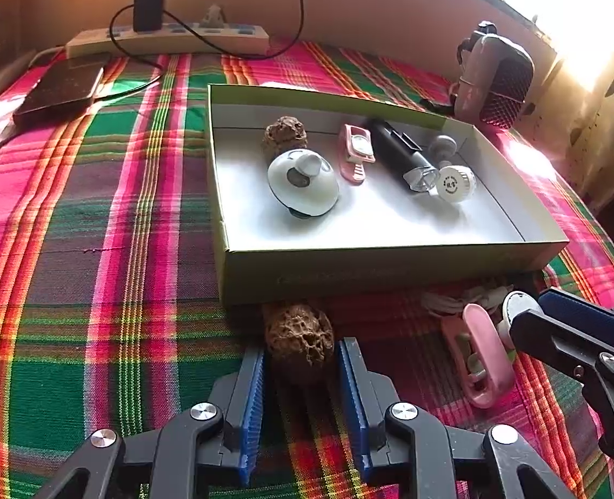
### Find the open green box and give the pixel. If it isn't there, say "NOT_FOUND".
(381, 269)

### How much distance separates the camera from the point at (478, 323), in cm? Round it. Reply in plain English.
13 centimeters, roughly.

